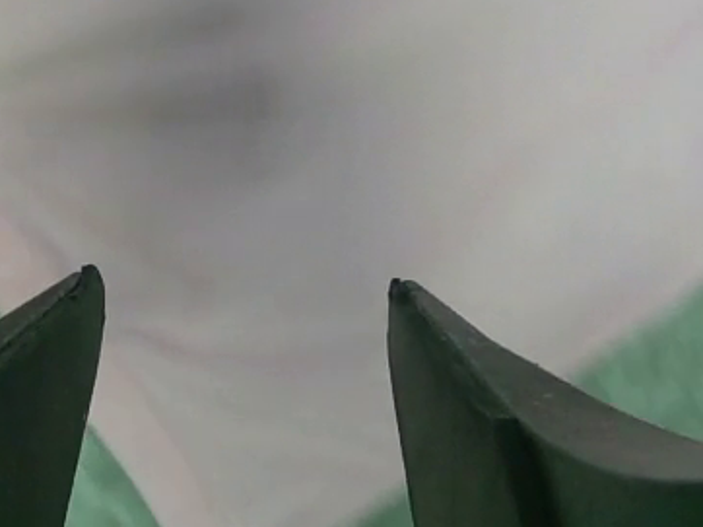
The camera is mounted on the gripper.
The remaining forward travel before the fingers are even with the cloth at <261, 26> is 4 inches.
